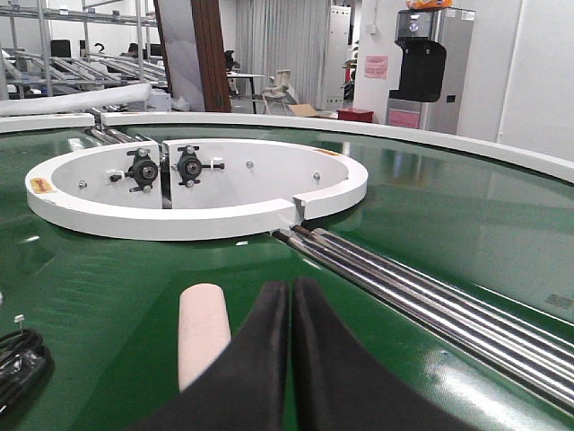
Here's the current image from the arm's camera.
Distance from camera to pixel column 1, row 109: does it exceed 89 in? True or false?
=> false
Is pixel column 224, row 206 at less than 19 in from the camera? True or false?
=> false
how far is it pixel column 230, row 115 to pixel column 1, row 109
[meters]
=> Around 0.905 m, point to point.
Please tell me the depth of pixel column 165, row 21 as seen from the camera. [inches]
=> Roughly 89.2 in from the viewpoint.
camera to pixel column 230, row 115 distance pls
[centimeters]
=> 178.1 cm.
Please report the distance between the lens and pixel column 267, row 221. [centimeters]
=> Somewhere near 65.5 cm.
